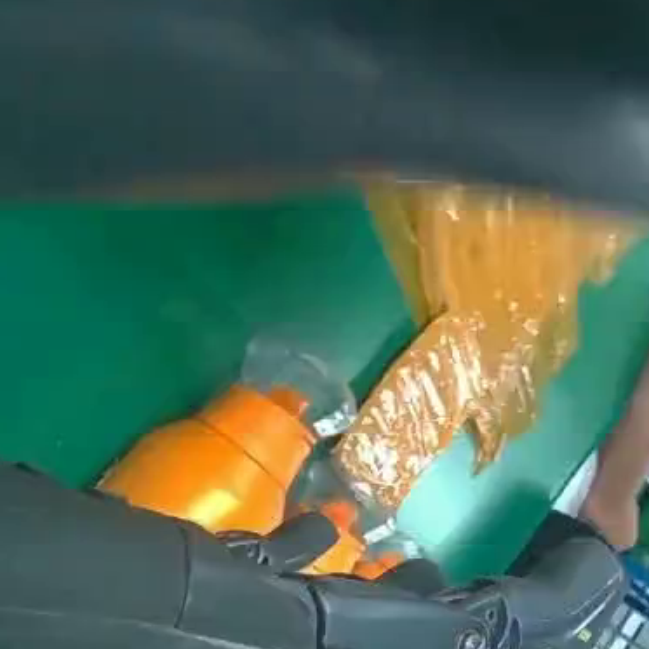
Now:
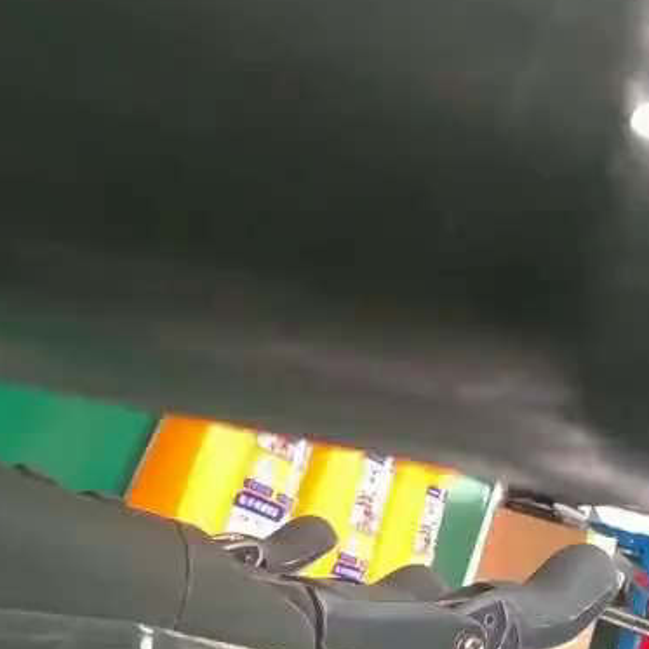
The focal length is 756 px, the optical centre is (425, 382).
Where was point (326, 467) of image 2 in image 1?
out of view
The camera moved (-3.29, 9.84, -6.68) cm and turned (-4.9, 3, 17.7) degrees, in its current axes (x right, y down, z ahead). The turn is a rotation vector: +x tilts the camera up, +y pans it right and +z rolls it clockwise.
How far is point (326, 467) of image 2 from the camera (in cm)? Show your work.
Same point in image 1: out of view, so can't triangulate
Depth ≈ 42.5 cm
